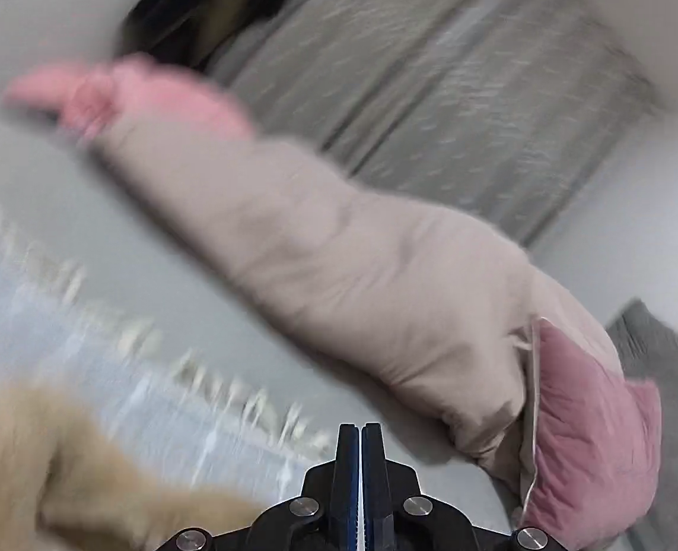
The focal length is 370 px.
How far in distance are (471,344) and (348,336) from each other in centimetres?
16.5

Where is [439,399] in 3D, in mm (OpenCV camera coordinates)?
(132, 160, 447)

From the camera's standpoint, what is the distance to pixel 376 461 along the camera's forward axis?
91 millimetres

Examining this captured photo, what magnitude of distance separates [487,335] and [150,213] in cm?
48.3

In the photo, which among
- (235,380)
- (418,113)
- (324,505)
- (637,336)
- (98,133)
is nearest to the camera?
(324,505)

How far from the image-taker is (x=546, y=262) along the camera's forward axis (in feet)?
6.539

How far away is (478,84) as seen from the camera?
160.7cm

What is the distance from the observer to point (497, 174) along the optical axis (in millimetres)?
1878

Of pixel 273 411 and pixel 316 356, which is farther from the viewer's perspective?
pixel 316 356

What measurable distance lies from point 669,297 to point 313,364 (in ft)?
5.452

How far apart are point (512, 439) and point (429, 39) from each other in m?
1.751

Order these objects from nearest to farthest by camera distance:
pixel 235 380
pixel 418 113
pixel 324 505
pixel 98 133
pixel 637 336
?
1. pixel 324 505
2. pixel 235 380
3. pixel 98 133
4. pixel 637 336
5. pixel 418 113

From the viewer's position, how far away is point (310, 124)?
169.2 centimetres

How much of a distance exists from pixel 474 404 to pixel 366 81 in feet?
5.259

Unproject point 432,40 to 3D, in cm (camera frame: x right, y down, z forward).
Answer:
(42.3, -117.4, 149.4)

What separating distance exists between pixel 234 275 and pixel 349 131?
4.903 ft

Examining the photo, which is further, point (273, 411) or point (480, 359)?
point (480, 359)

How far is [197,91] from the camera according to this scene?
512 millimetres

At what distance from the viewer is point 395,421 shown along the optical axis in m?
0.421

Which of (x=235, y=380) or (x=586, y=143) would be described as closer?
(x=235, y=380)

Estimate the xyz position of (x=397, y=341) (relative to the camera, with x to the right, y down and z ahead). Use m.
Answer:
(0.073, 0.081, 0.449)

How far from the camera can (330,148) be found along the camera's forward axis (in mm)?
1776

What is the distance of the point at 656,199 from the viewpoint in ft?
4.637
